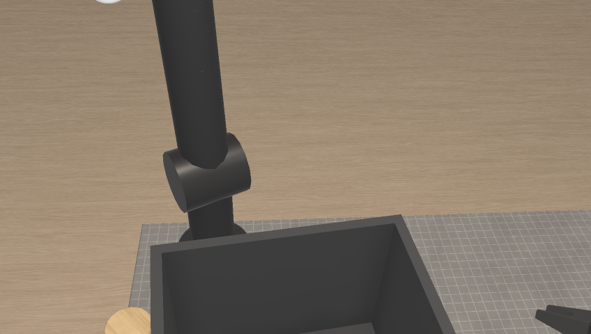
Which of point (x=183, y=89) and point (x=419, y=174) is at the greater distance from the camera? Answer in a sentence. -> The farther one is point (x=419, y=174).
How long would a straight line from point (x=183, y=89) to point (x=419, y=174) be? A rough figure will do. Tell me briefly. -> Close to 1.9 m.
Am I right that point (x=130, y=106) is closer to the camera than point (x=132, y=268), or not? (Y/N) -> N
From this vantage point, how far off is point (x=421, y=149)? A rough figure will do. Answer in a sentence. -> Its depth is about 2.5 m.
Which is farther out, point (x=221, y=209) or point (x=31, y=218)? Answer in a sentence. -> I'd go with point (x=31, y=218).
